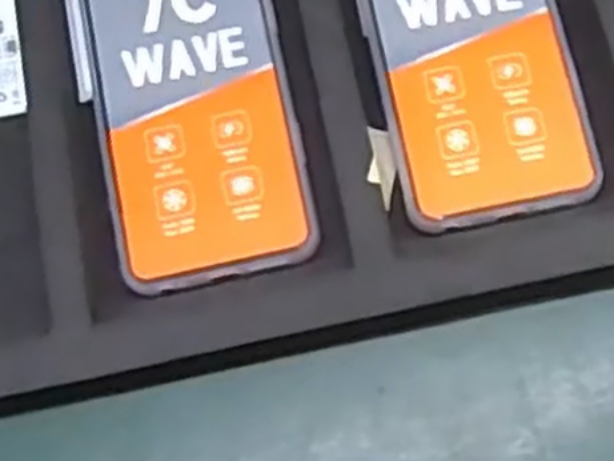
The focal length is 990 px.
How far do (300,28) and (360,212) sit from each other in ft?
0.286

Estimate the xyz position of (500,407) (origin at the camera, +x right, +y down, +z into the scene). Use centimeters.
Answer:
(7.6, 6.9, 37.8)

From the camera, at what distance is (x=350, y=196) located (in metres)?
0.379

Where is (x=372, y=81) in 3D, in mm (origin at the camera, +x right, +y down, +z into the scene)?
(27, -60, 402)

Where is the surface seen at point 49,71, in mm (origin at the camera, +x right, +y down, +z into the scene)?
(-104, -65, 415)

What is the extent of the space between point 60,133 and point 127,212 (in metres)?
0.043

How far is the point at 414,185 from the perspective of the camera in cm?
38.9

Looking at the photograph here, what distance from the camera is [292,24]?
1.356ft

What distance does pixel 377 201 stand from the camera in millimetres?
379

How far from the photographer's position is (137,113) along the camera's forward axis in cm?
41.1

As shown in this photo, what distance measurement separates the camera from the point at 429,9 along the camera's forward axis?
1.345 ft

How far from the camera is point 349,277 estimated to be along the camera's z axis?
36.9 cm

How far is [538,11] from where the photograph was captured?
1.331 feet

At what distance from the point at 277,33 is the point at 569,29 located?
12.1 centimetres

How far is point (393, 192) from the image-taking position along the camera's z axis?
397 millimetres
